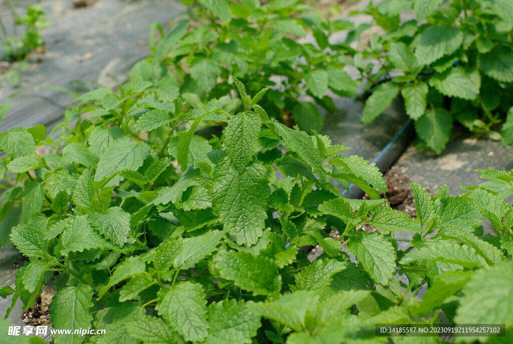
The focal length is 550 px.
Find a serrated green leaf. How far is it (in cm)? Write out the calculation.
Position in the image: (242, 199)
Edge pixels: (229, 159), (248, 245)
Apparent size = sqrt((248 - 229)^2 + (245 - 159)^2) = 88 px
Actual size: about 6.5 cm
Depth = focal length * actual size / apparent size = 550 * 6.5 / 88 = 40.6 cm
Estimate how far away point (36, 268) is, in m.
0.419
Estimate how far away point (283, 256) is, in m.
0.402
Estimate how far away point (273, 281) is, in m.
0.384
